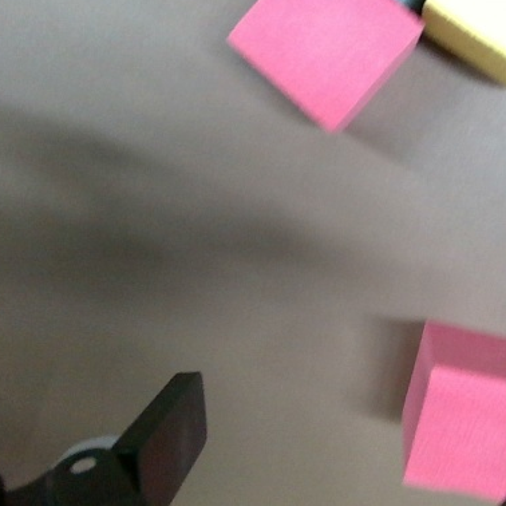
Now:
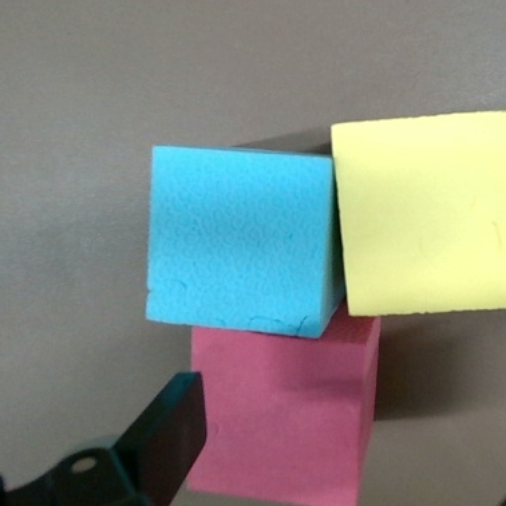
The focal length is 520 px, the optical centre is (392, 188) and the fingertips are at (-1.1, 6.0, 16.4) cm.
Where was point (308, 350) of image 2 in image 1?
[383, 1]
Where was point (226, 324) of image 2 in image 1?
out of view
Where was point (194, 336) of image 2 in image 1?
out of view
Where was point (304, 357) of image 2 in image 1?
[377, 4]
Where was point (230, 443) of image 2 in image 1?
[280, 18]
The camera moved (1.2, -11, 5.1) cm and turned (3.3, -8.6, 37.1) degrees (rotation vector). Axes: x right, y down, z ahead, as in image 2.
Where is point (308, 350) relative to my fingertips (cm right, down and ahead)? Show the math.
Match in image 1: (383, 1)
Lens distortion: small
Corrected for the turn = (383, 1) rotated by (-3.3, 8.6, -37.1) degrees = (356, 51)
Parallax in y = 51 − 350 = -299 px
Pixels from centre = 51 − 188 = -137 px
Depth = (focal length × move down − pixels from centre × move ahead) / parallax = (520 × (-11) − (-137) × 5.1) / (-299) = (-5720 − (-698.7)) / (-299) = -5021.3 / (-299) = 16.8 cm
Right of the camera = (x − centre x) × depth / focal length = (308 − 392) × 16.8 / 520 = -2.7 cm
Down from the camera = (y − centre y) × depth / focal length = (350 − 188) × 16.8 / 520 = 5.2 cm
From the fingertips = (right, down, depth) − fingertips = (-2.7, 5.2, 16.8) − (-1.1, 6.0, 16.4) = (-1.6, -0.8, 0.4) cm
Between the fingers? maybe
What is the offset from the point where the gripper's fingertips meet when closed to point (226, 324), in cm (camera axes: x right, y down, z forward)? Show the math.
Match in image 1: out of view, so can't triangulate
Depth ≈ 16.7 cm
Right of the camera = (x − centre x) × depth / focal length = (226 − 392) × 16.7 / 520 = -5.3 cm
Down from the camera = (y − centre y) × depth / focal length = (324 − 188) × 16.7 / 520 = 4.4 cm
From the fingertips = (right, down, depth) − fingertips = (-5.3, 4.4, 16.7) − (-1.1, 6.0, 16.4) = (-4.2, -1.6, 0.3) cm
Between the fingers? maybe
